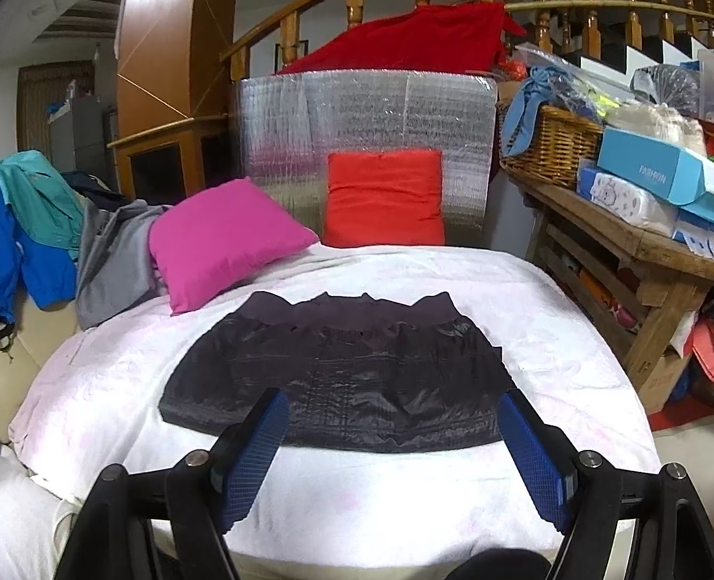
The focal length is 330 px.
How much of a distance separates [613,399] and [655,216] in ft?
1.176

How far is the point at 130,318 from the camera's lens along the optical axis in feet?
2.191

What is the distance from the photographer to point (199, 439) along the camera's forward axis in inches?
15.56

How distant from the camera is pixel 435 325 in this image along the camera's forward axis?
544mm

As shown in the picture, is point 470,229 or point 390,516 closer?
point 390,516

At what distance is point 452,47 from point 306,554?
4.469ft

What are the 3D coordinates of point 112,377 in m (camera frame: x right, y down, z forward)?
(-0.487, 0.163, 0.498)

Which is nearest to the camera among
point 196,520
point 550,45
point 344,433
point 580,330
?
point 196,520

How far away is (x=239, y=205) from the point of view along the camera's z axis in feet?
2.618

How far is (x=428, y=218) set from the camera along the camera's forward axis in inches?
40.84

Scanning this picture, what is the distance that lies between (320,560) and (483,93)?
50.03 inches

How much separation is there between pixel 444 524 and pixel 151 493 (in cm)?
35.0

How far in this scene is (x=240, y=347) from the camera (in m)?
0.498

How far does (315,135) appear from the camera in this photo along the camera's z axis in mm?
1112

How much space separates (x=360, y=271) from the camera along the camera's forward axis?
82.1 cm

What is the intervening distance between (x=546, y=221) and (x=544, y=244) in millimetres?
96

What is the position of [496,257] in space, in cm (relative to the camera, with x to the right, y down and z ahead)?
(41.0, -9.8, 90.5)

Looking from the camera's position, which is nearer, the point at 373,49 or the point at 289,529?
the point at 289,529

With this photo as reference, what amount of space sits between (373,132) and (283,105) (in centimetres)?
35.0

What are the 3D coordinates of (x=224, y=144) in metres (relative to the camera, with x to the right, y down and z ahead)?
(-0.533, -0.569, 1.131)

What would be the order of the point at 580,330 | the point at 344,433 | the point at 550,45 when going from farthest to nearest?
the point at 550,45 > the point at 580,330 > the point at 344,433

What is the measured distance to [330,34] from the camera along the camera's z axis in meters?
3.377

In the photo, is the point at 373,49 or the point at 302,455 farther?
the point at 373,49
